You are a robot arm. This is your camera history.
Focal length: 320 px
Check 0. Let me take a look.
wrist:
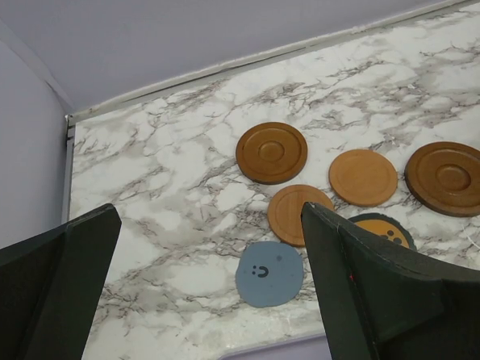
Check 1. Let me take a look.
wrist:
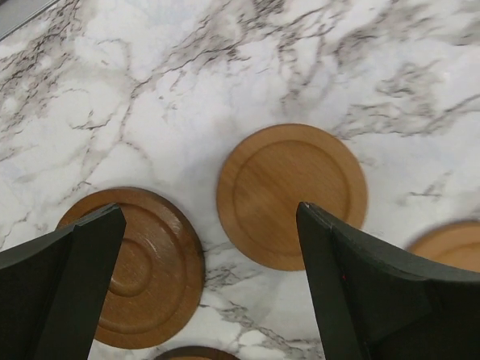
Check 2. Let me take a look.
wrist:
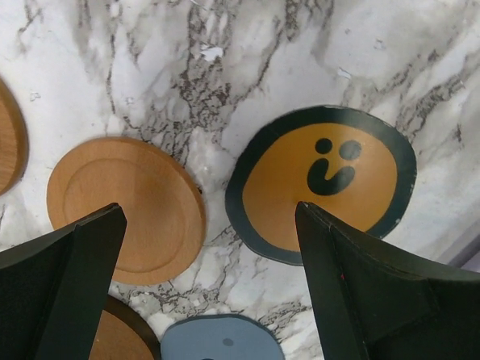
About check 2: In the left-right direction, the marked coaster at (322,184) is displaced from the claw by 2.1 inches to the right.
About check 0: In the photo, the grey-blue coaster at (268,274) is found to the right of the gripper.
